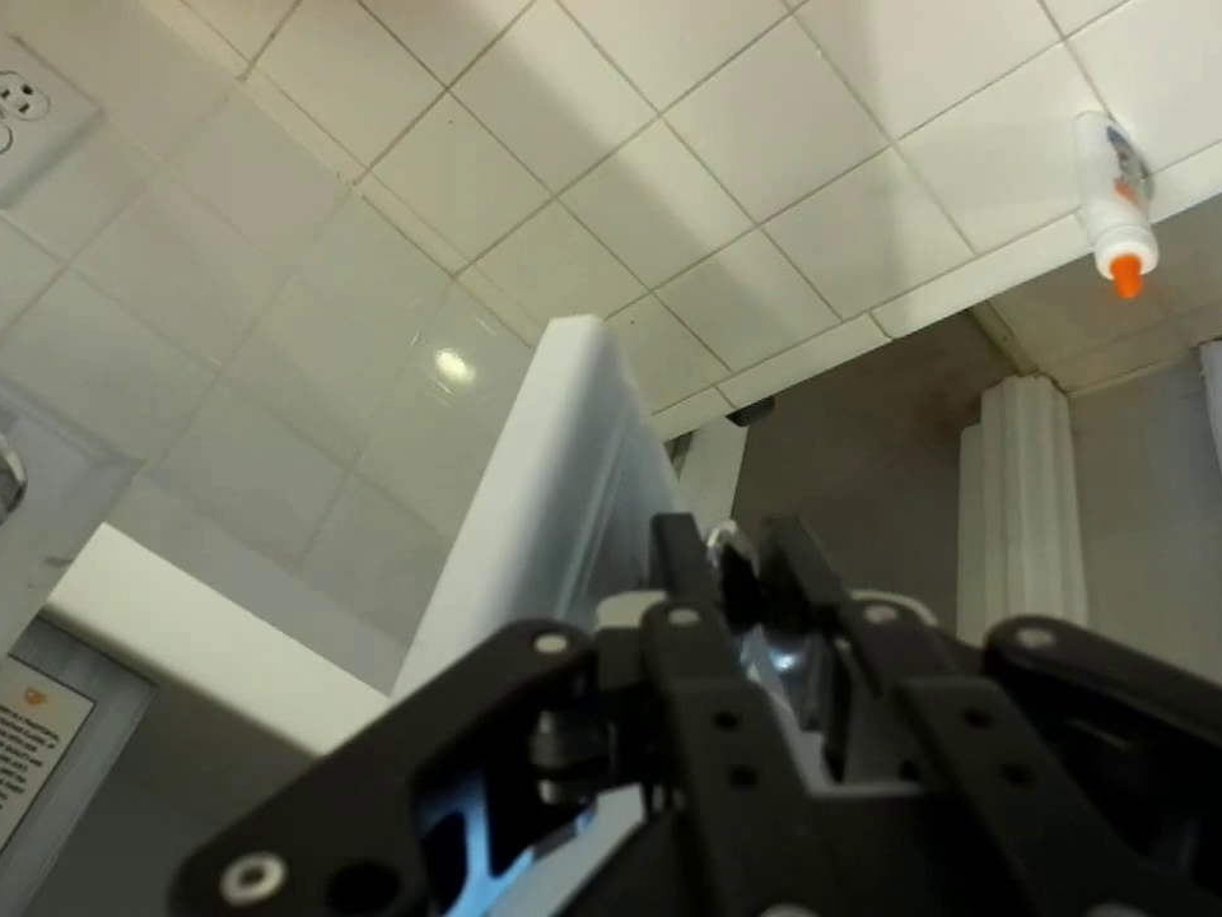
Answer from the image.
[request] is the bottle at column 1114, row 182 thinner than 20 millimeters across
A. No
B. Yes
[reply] A
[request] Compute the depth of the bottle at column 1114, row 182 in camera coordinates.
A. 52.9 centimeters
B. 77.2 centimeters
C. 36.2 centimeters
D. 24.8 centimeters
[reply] A
